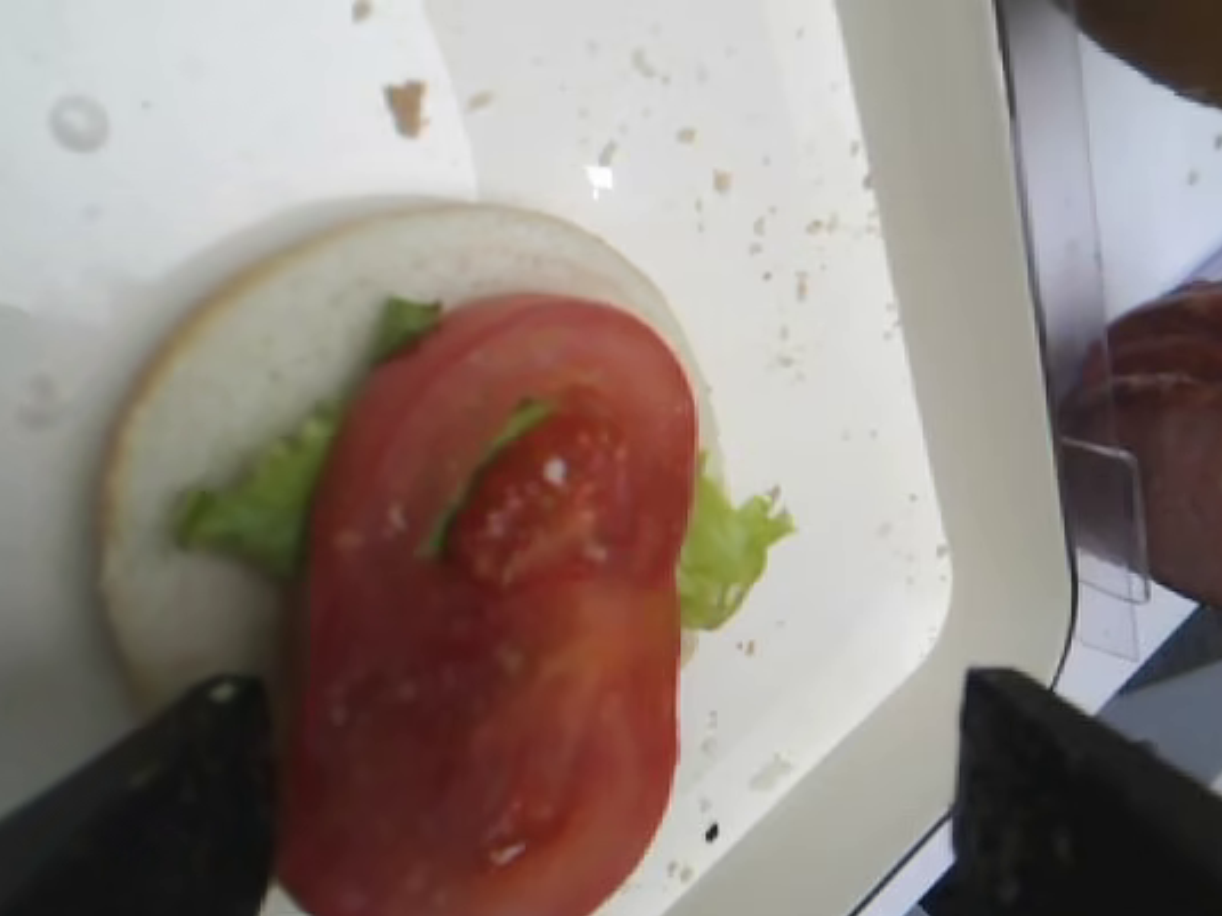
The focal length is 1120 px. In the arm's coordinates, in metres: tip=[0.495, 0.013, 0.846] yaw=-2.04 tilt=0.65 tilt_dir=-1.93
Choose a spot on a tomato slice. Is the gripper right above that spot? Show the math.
Tomato slice: at (496, 659)
Where the gripper would land: (487, 663)
Error right in the image: about 0.002 m
Error up in the image: about 0.001 m
Image right, in the arm's axes = (cos(yaw), sin(yaw)) = (cos(-2.04), sin(-2.04)) = (-0.452, -0.892)
Image up, in the arm's axes = (-sin(yaw), cos(yaw)) = (0.892, -0.452)
Move = error right * image right + error up * image up = 0.002 * (-0.452, -0.892) + 0.001 * (0.892, -0.452) = (0.000, -0.002) m
Goal = tip + move = (0.495, 0.013) + (0.000, -0.002) = (0.495, 0.011) m
Length of the move = sqrt(0.000^2 + (-0.002)^2) = 0.002 m
Lined up (within 0.02 m)? 0.002 < 0.02, so yes
